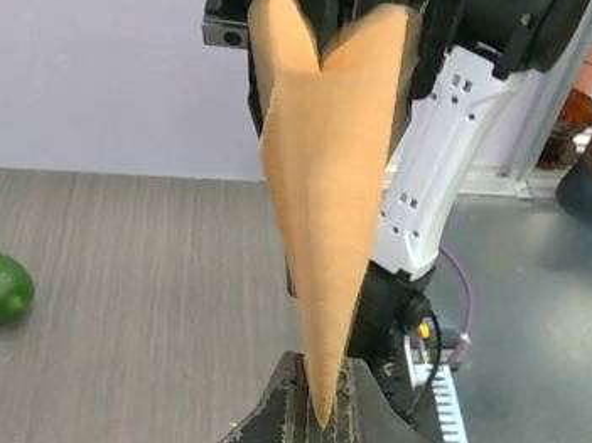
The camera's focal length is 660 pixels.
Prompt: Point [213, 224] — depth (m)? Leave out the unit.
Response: 0.813

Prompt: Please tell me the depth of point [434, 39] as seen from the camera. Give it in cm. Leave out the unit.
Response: 20.8

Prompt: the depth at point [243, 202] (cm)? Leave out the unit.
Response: 84.6

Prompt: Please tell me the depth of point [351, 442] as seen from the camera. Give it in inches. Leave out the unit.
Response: 3.5

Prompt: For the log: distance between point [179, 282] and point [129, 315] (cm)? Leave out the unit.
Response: 7.0

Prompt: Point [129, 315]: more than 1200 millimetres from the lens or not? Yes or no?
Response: No

